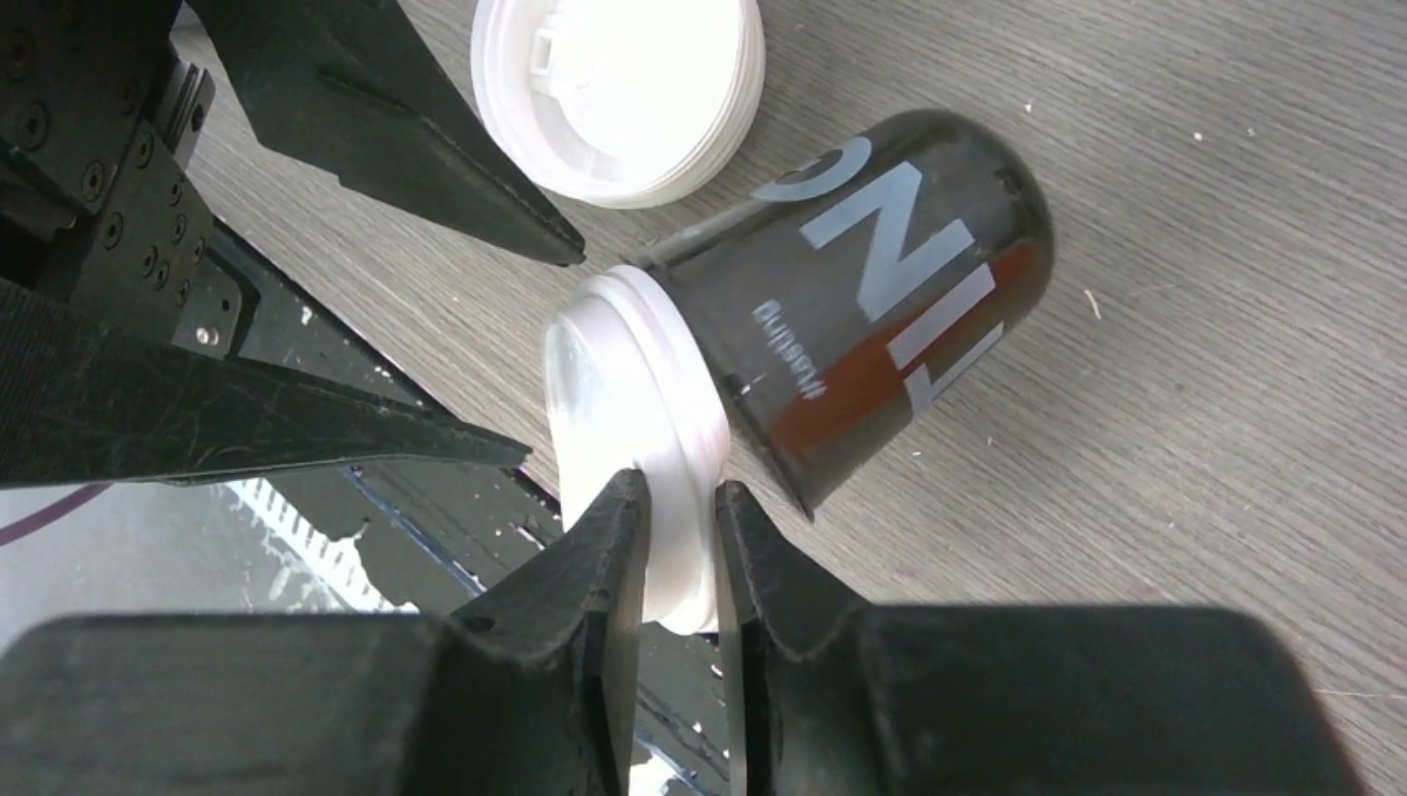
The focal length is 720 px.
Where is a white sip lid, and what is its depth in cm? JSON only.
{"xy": [637, 415], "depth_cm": 14.3}
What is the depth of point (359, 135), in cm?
14.6
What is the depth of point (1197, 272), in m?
0.201
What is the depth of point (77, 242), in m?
0.112
